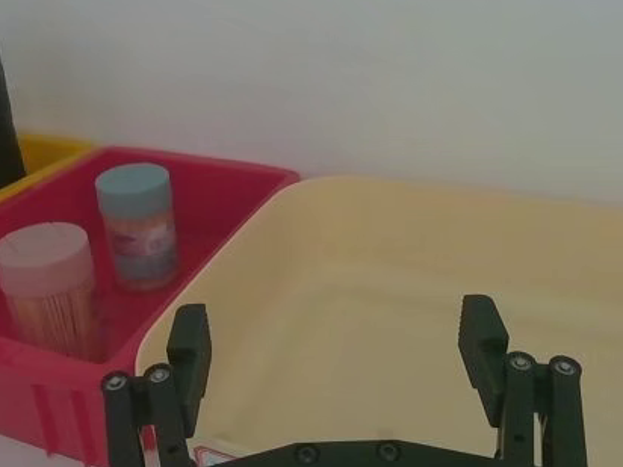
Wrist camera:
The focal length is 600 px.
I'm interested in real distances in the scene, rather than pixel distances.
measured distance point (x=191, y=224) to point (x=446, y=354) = 23 centimetres
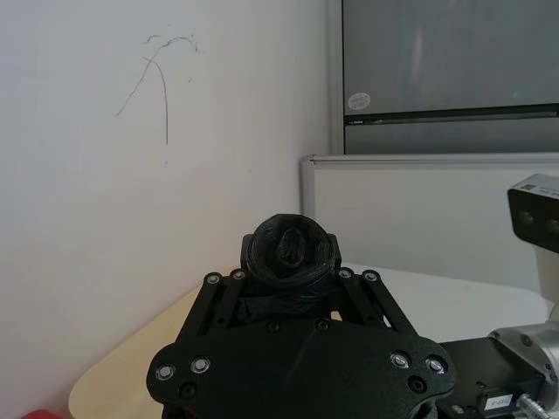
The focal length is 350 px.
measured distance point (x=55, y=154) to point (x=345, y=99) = 78 centimetres
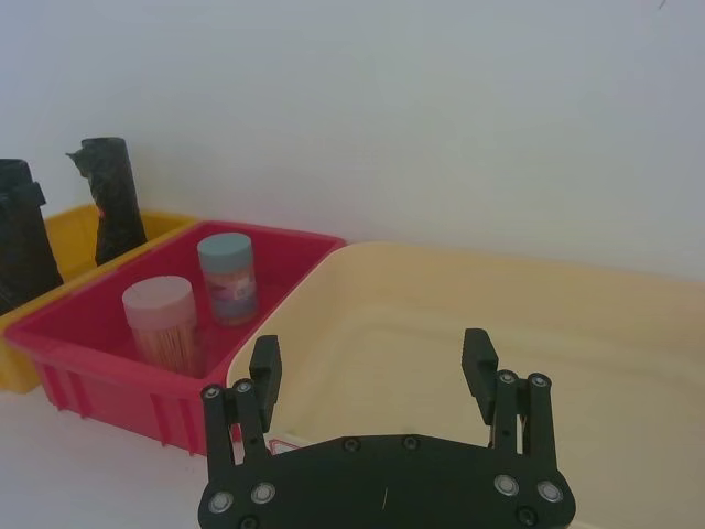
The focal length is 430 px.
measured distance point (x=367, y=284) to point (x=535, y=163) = 19 centimetres
